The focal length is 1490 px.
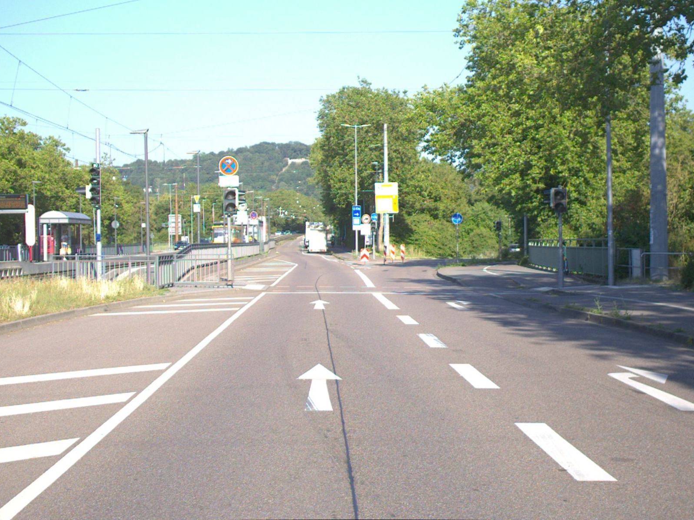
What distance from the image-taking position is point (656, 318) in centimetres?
2510

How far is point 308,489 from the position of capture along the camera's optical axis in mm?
8946

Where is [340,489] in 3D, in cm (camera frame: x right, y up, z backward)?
(-4, -137, -890)

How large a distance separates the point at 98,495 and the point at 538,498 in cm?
258

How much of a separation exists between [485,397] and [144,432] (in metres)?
3.95

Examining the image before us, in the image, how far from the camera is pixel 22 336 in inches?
851

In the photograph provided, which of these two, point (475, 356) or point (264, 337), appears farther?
point (264, 337)

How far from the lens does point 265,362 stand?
17.9m

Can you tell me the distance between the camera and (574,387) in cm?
1516

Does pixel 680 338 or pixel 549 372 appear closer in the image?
pixel 549 372

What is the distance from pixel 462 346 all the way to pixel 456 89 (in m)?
56.6

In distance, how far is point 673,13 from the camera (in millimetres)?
27647

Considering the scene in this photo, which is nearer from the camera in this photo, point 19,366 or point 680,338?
point 19,366

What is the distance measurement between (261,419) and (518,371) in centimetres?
528

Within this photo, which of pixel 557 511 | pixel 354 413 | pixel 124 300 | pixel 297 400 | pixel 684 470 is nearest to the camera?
pixel 557 511

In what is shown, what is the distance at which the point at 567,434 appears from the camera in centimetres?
1153

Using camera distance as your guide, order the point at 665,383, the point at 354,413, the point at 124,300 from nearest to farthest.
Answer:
1. the point at 354,413
2. the point at 665,383
3. the point at 124,300

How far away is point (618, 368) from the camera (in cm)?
1752

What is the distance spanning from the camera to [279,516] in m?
8.12

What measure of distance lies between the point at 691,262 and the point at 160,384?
1214 inches

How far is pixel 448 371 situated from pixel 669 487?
7.77 metres

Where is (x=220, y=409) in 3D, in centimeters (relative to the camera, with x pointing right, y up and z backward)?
(-112, -132, -1313)

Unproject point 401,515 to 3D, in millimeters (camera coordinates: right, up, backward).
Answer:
(298, -1397, -8190)
